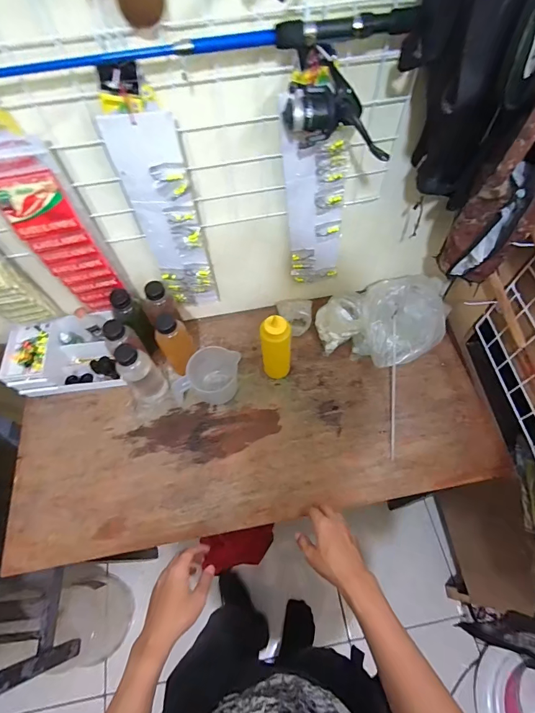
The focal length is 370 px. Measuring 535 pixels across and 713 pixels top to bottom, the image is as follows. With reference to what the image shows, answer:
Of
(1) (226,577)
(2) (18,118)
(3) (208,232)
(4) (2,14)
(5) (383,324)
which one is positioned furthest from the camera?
(1) (226,577)

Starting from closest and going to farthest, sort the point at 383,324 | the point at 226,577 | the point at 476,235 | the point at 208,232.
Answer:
1. the point at 476,235
2. the point at 208,232
3. the point at 383,324
4. the point at 226,577

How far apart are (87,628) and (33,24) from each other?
1.48 m

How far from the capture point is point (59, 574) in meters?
0.99

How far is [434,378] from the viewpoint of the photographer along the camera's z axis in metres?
0.84

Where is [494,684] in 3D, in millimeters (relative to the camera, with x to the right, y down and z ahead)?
(666, 961, 1080)

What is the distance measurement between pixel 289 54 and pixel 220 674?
98.2 cm

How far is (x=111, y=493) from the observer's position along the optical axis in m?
0.74

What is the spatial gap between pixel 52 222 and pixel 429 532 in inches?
56.00

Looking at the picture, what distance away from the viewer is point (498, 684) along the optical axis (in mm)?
1075

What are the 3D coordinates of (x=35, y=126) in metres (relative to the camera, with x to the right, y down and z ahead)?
(-0.307, -0.304, 0.486)

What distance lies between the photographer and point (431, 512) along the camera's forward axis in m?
1.30

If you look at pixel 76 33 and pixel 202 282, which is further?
pixel 202 282

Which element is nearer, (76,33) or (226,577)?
(76,33)

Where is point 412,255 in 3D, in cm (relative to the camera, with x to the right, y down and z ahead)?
(33.7, -23.6, 85.8)

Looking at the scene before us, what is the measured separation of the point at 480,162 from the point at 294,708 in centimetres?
72.7

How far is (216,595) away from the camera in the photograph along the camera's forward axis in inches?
48.74

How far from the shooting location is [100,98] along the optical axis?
0.46 m

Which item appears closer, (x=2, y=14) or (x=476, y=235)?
(x=2, y=14)

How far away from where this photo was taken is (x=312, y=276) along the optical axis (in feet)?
2.74

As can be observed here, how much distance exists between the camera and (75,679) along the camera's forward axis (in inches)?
46.93

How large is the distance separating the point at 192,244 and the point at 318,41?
13.32 inches

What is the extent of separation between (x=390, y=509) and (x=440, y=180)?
114.9 cm
